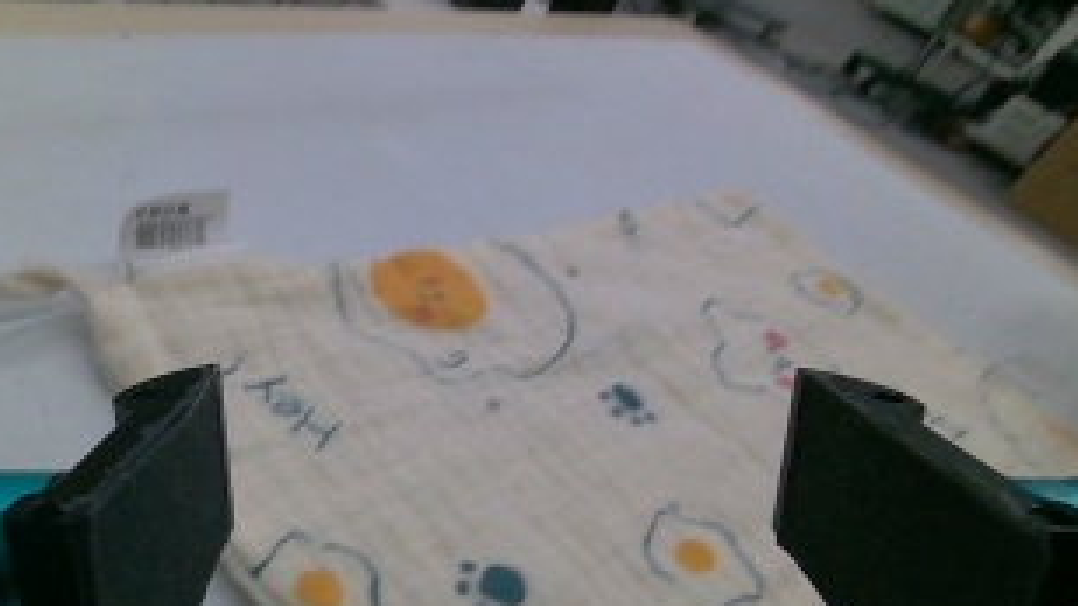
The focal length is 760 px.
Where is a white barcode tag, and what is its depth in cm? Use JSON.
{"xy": [176, 225], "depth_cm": 21.2}
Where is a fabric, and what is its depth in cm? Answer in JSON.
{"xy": [509, 401], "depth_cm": 21.1}
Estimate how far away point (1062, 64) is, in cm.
293.7
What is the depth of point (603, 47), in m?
0.459
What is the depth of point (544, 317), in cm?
24.3
